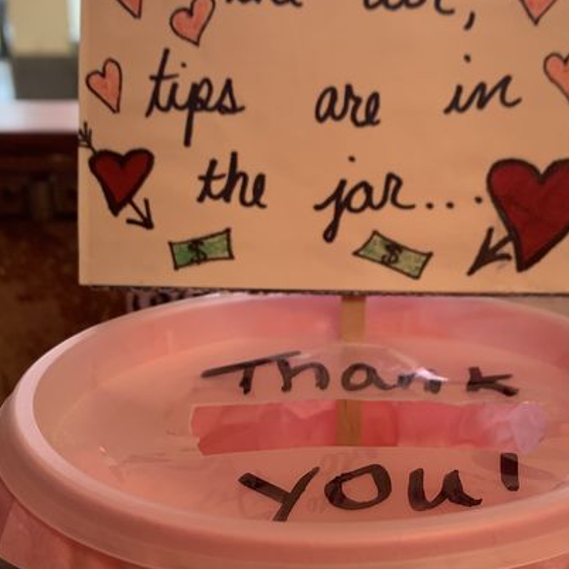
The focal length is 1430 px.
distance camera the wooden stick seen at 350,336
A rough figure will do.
27 centimetres, roughly.
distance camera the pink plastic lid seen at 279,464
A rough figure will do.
25 centimetres, roughly.
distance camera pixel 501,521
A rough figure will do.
21 centimetres, roughly.
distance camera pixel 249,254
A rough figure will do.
25 centimetres, roughly.
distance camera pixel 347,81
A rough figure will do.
25 centimetres, roughly.
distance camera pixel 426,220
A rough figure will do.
25 centimetres, roughly.
